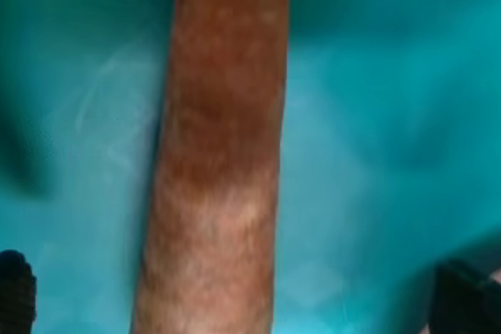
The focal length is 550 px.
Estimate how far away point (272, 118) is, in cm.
8.3
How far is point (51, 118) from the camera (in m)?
0.099
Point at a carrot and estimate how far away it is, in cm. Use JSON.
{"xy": [204, 294], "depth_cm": 9.1}
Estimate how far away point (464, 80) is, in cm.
10.2
